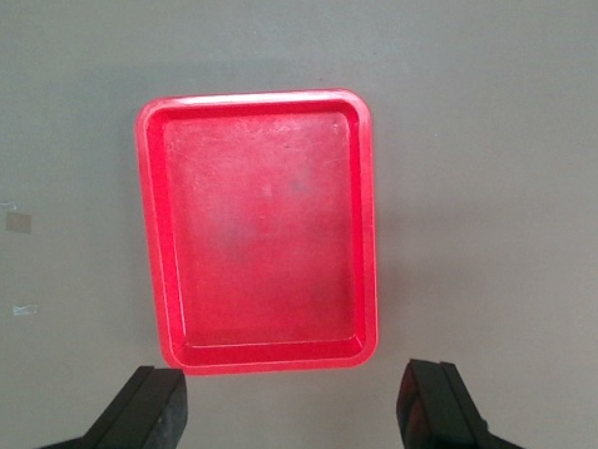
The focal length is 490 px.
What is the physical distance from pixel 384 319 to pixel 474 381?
0.15 m

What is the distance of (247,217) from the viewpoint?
594 millimetres

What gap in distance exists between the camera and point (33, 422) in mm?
659

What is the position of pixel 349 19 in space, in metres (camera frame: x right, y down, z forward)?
(0.057, -0.234, 0.547)

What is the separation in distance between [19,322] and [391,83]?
21.65 inches

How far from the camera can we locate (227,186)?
1.926ft

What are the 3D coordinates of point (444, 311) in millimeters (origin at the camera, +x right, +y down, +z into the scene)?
(186, 111, 609)

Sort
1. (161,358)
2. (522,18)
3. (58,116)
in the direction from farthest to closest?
1. (161,358)
2. (58,116)
3. (522,18)

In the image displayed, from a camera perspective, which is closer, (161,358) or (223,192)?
(223,192)

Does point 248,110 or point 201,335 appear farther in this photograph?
point 201,335

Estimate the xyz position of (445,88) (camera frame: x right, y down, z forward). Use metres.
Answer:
(0.172, -0.159, 0.557)

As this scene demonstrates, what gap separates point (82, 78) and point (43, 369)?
37.2 cm

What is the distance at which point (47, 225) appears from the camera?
0.61 meters

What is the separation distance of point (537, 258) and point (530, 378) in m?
0.16

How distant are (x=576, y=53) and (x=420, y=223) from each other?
269mm

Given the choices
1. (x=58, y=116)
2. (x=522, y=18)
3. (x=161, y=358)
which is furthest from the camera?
(x=161, y=358)

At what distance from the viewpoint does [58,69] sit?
0.57m

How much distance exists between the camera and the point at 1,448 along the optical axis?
668 millimetres

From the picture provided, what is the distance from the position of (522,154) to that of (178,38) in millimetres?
426

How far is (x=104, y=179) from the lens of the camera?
594 millimetres

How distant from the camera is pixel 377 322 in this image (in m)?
0.61

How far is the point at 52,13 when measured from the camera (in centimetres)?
55.9
